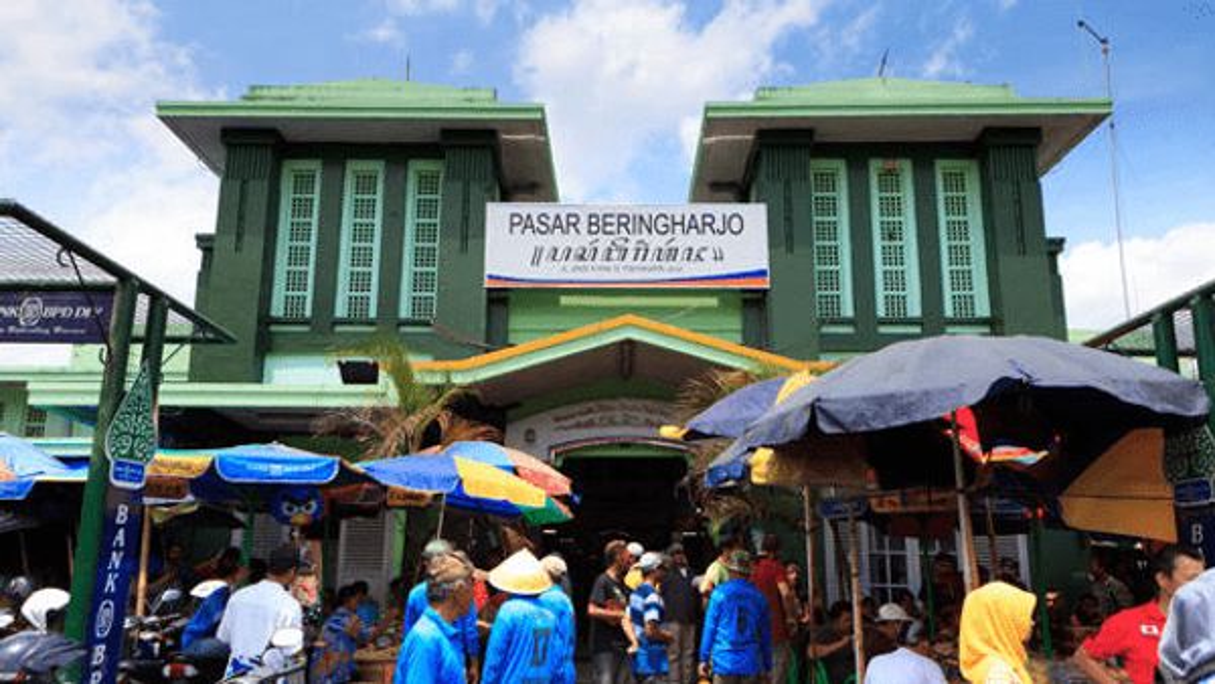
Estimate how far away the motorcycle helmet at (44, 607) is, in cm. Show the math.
Edge pixels: (66, 590), (33, 627)
True size ≈ 34.8 cm
Apparent size = √((66 − 33)² + (627 − 590)²) = 50 px
Focal length ≈ 970 px
Distance from the camera = focal length × true size / apparent size = 970 × 34.8 / 50 = 675.1 cm
